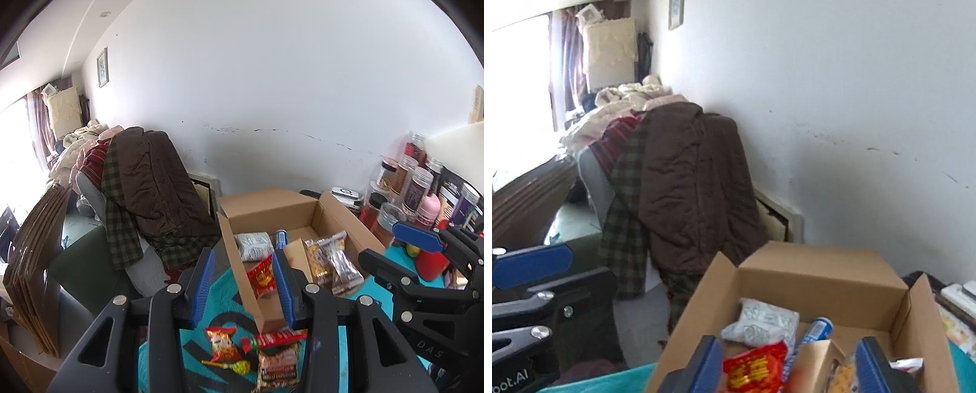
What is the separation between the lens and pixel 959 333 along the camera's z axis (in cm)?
35.3

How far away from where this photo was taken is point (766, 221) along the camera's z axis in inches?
40.96

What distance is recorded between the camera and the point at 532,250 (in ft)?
0.476

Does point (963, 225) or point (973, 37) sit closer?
point (973, 37)

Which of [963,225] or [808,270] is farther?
[963,225]

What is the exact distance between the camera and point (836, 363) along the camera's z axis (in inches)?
11.34

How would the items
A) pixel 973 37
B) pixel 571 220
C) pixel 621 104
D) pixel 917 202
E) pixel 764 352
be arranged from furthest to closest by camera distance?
pixel 621 104
pixel 571 220
pixel 917 202
pixel 973 37
pixel 764 352

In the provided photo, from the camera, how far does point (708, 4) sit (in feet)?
4.224

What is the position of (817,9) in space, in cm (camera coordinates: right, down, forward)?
(18.3, -49.5, 68.6)

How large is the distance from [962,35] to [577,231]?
1518 millimetres

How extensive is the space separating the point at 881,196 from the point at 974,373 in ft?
1.358

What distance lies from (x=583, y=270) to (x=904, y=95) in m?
0.971

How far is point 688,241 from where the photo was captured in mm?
815

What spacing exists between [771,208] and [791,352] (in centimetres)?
72.8

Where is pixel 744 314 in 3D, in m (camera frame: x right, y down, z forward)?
(0.011, 0.144, 0.362)

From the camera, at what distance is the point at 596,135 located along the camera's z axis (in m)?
1.668

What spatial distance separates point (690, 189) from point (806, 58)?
46.0 centimetres

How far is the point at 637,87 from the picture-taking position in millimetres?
2166

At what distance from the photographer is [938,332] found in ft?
0.780

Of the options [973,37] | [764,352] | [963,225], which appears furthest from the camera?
[963,225]

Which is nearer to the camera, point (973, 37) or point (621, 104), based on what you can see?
point (973, 37)

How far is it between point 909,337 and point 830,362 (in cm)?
11.1

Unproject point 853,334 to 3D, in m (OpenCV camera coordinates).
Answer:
(0.162, 0.187, 0.375)
